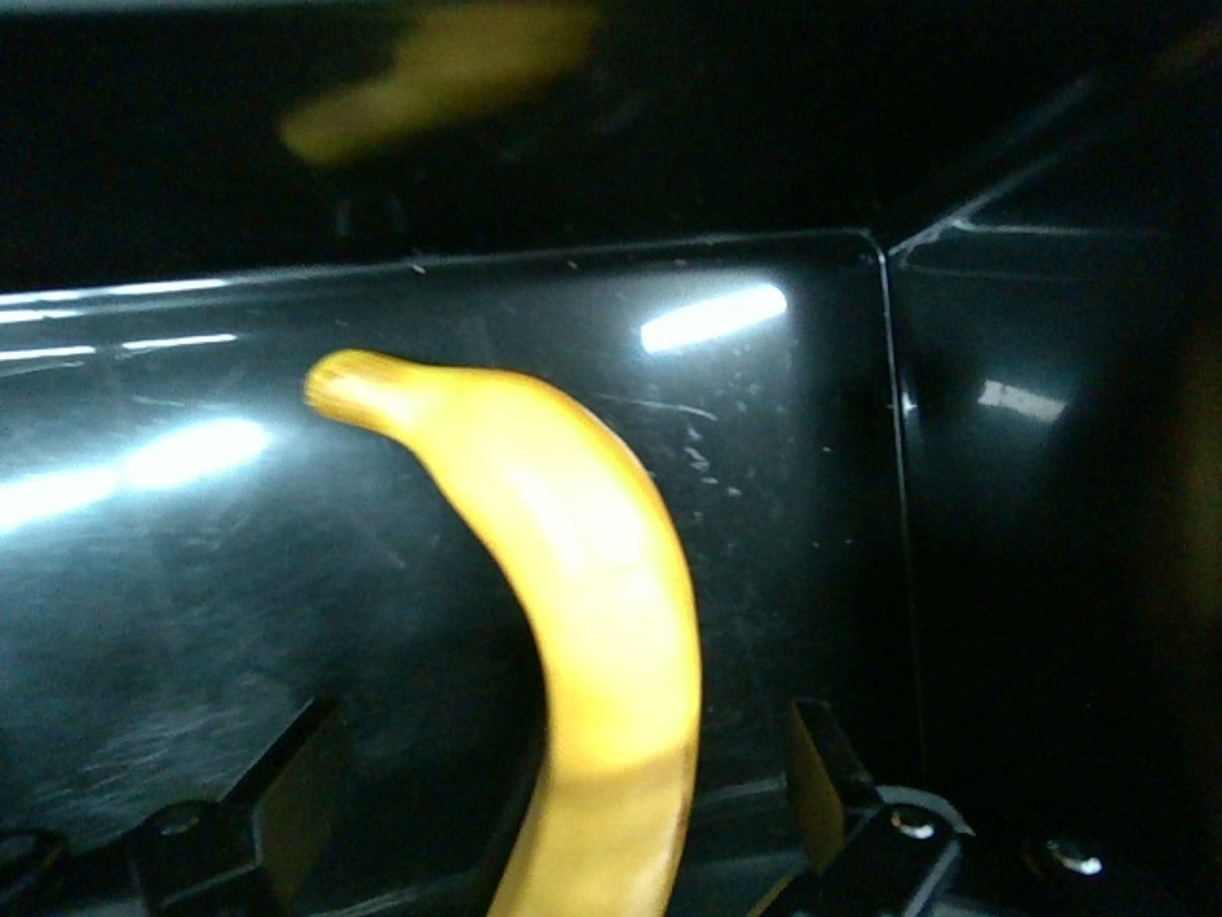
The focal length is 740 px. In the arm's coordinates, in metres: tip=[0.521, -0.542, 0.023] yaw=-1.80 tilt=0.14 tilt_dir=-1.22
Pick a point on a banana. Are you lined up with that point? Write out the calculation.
Banana: pixel (548, 488)
Going straight down, the gripper lands at: (570, 746)
Error right in the picture ≈ -0.003 m
Error up in the picture ≈ 0.058 m
Picture right, in the arm's axes = (cos(yaw), sin(yaw)) = (cos(-1.80), sin(-1.80)) = (-0.227, -0.974)
Picture up, in the arm's axes = (-sin(yaw), cos(yaw)) = (0.974, -0.227)
Move = error right * picture right + error up * picture up = -0.003 * (-0.227, -0.974) + 0.058 * (0.974, -0.227) = (0.057, -0.010) m
Target = tip + move = (0.521, -0.542) + (0.057, -0.010) = (0.578, -0.552) m
Distance to move = sqrt(0.057^2 + (-0.010)^2) = 0.058 m
Lined up (within 0.02 m)? 0.058 >= 0.02, so no
